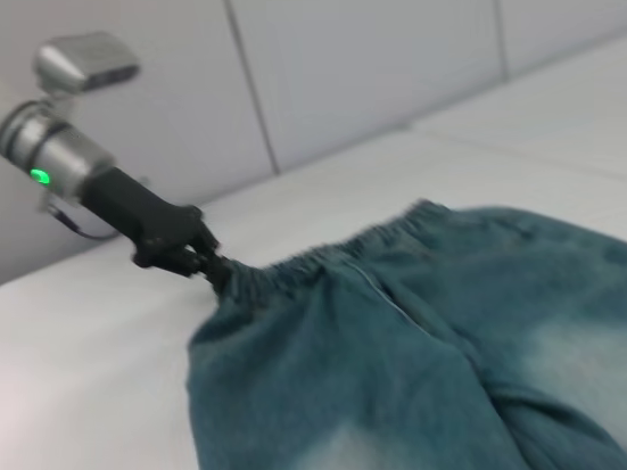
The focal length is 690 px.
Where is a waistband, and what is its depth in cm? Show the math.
Location: (315, 262)
Edges: (225, 287), (434, 225)
Span in pixels = sqrt((434 - 225)^2 + (287 - 225)^2) = 218 px
Physical span ≈ 19.1 cm
Depth = focal length * physical span / span in pixels = 690 * 19.1 / 218 = 60.5 cm
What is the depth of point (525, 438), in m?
0.38
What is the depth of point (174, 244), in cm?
57.7
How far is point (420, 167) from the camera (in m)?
0.80
